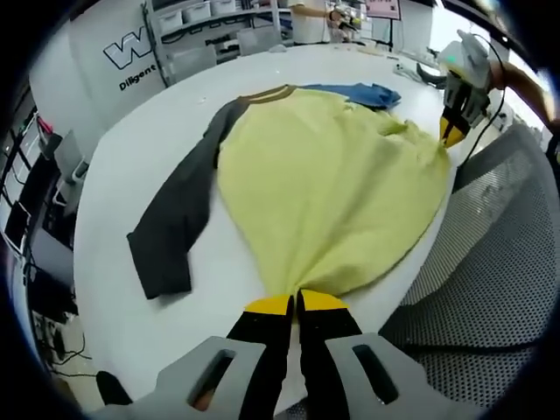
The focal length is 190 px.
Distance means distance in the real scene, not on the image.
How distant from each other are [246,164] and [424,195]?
227 mm

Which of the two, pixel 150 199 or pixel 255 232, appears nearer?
pixel 255 232

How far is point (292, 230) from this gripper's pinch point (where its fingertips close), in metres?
0.056

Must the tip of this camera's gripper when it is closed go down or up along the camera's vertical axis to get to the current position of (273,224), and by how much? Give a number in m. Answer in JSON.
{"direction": "up", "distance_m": 0.036}

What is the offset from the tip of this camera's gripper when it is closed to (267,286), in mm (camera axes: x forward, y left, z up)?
(20, 12, -13)

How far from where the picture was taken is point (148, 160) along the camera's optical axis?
28.7cm

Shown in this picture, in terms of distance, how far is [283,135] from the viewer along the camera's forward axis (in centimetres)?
26.2

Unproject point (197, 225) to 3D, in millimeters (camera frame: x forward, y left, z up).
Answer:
(190, 97, -17)

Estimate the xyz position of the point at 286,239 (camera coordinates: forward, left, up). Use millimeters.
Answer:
(164, -2, -26)

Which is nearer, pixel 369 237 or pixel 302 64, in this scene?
pixel 369 237

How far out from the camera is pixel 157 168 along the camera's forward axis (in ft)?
0.869

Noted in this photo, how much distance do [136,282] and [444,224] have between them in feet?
1.212

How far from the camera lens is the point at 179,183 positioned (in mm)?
224

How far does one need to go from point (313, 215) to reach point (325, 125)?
0.174 meters

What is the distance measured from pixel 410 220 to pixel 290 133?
8.02 inches

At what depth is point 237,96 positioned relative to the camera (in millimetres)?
391

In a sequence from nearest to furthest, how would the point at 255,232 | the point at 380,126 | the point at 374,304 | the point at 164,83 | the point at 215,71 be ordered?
1. the point at 374,304
2. the point at 255,232
3. the point at 380,126
4. the point at 215,71
5. the point at 164,83

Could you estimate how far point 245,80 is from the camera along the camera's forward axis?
18.62 inches

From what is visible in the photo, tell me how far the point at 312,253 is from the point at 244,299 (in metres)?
0.072

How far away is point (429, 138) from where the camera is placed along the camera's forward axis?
232mm

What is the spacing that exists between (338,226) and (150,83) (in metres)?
2.789

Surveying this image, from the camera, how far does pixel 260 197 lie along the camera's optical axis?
0.202 metres

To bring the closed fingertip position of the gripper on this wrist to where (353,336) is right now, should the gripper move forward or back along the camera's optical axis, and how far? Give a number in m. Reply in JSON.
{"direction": "back", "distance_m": 0.067}

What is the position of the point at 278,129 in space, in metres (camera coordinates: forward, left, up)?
(0.274, 0.009, 0.127)

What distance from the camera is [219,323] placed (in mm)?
134

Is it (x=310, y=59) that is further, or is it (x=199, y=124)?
(x=310, y=59)

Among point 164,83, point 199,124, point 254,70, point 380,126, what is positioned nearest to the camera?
point 380,126
